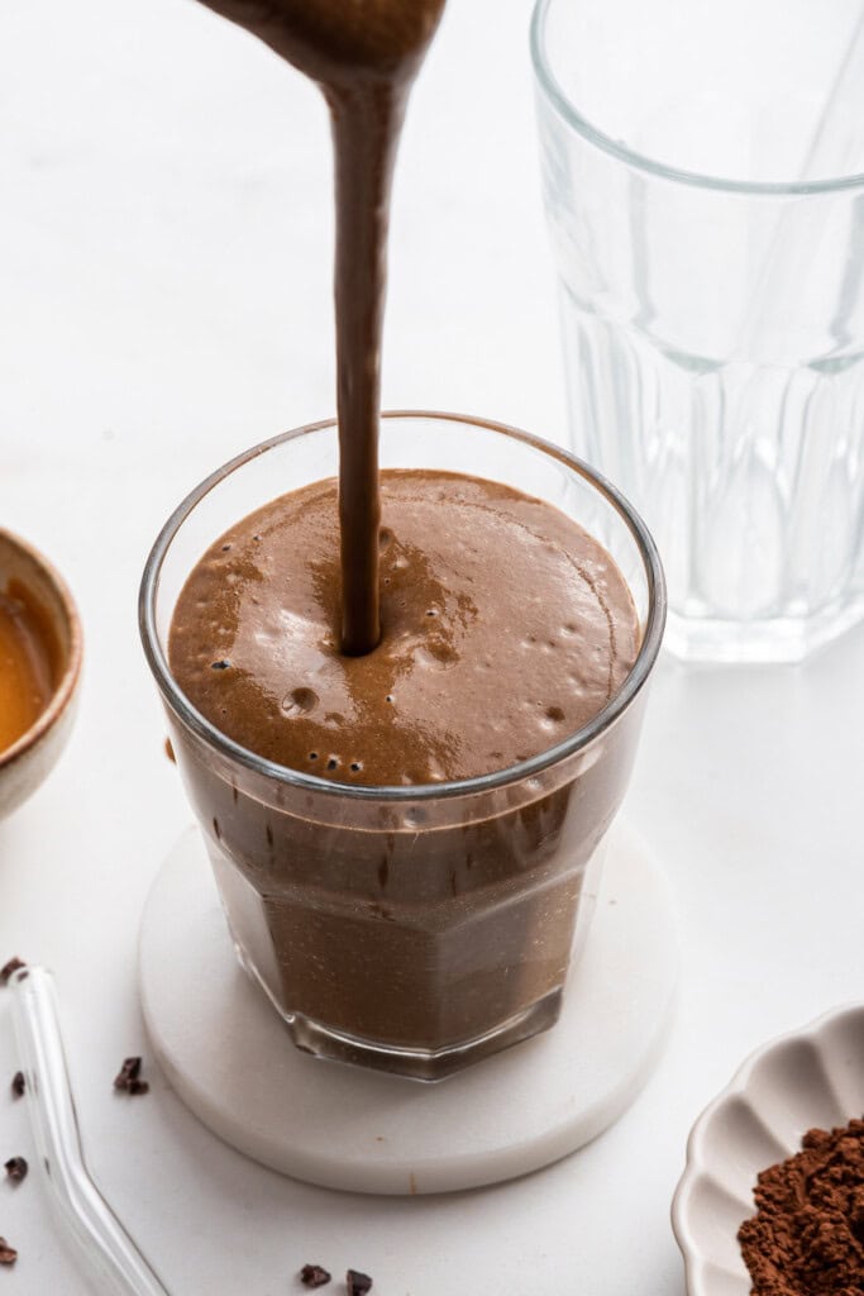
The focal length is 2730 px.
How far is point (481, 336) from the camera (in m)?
0.69
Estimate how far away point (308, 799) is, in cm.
46.8
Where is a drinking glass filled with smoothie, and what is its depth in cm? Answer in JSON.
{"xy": [406, 735], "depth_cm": 47.4}
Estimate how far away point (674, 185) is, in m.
0.53
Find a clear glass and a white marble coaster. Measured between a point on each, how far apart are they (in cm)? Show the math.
Clear glass: at (420, 859), depth ≈ 47.8 cm
White marble coaster: at (400, 1111), depth ≈ 52.6 cm
Gap in the image plane ≈ 5.2 cm
Depth gap = 52.6 − 47.8 = 4.8 cm
Straight-line distance = √(gap in the image plane² + depth gap²) = √(5.2² + 4.8²) = 7.1 cm
